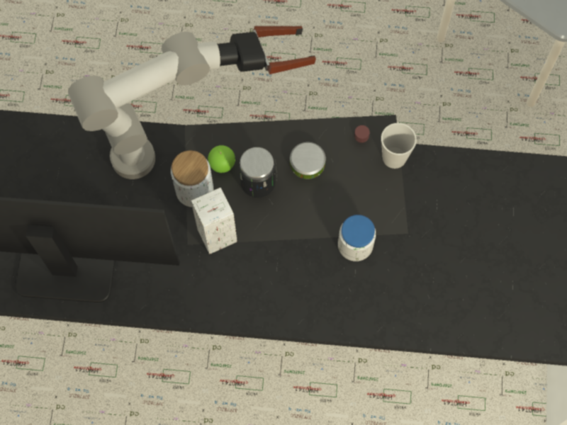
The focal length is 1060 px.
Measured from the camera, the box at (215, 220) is 230 cm away.
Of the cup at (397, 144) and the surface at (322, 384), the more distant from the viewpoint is the surface at (322, 384).
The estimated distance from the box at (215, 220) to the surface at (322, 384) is 108 cm.
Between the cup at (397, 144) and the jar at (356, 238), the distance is 30 cm.
